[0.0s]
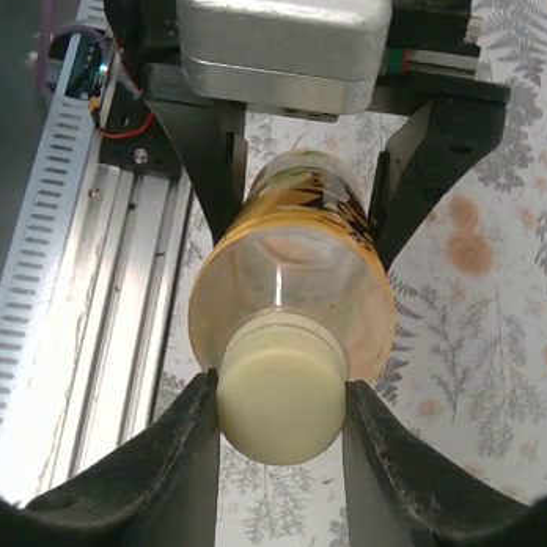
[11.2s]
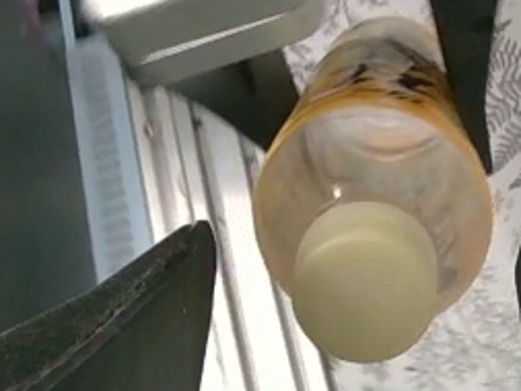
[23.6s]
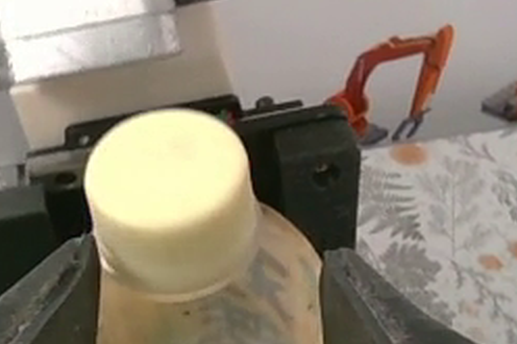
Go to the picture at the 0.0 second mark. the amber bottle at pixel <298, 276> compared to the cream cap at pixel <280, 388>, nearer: The cream cap
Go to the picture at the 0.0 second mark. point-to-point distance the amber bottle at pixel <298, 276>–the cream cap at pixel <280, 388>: 42 mm
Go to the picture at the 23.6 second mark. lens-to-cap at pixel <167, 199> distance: 141 mm
